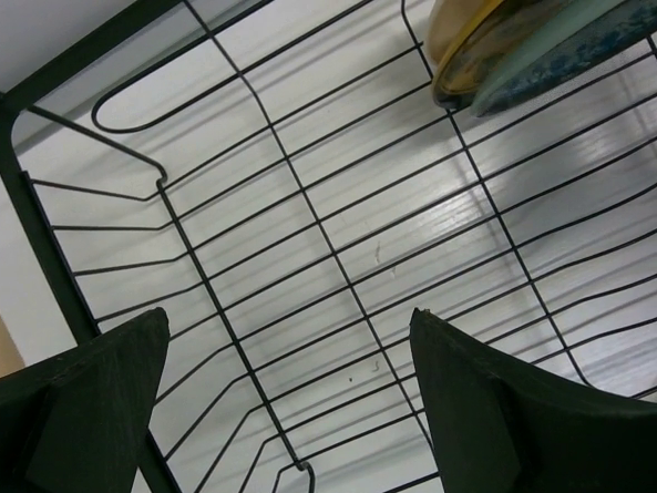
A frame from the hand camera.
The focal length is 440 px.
Moving straight along its axis, the tool tip reaches the level of the tan plate at column 503, row 22 after 14.7cm.
Centering the tool tip on the tan plate at column 503, row 22 calls for a sideways translation of 10.6cm to the right.
The forward distance from the fingertips along the tool axis to the round teal-grey blue-patterned plate at column 522, row 71 is 11.6cm.
